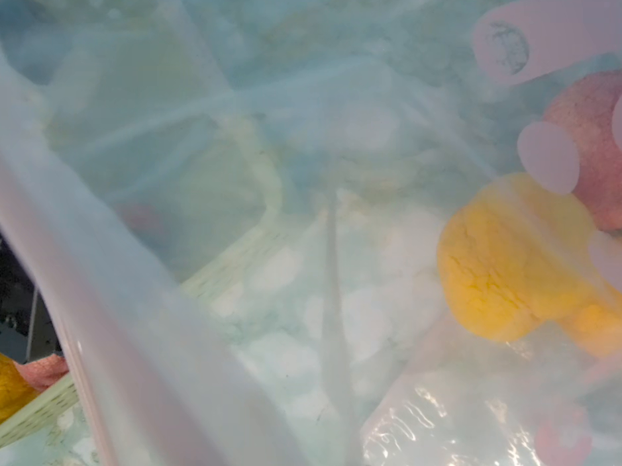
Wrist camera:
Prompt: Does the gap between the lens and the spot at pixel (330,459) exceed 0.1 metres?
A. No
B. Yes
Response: B

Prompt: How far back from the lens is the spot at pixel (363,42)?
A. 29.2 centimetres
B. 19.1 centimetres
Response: A

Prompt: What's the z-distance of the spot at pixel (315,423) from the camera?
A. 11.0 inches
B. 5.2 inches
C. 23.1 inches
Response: A

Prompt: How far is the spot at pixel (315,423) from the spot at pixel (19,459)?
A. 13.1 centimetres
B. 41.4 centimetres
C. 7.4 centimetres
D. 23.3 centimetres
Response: D

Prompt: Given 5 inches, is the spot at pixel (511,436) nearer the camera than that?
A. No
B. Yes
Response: A

